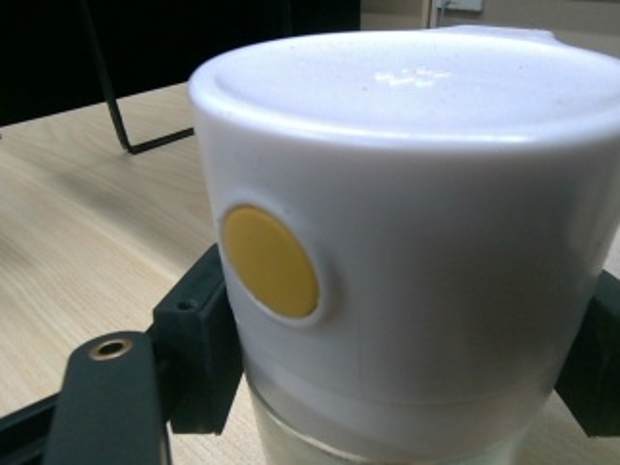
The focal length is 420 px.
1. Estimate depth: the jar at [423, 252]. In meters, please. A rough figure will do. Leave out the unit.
0.05
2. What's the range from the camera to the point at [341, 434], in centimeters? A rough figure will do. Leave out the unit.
7
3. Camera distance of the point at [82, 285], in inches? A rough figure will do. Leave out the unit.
9
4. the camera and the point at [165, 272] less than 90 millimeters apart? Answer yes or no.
no
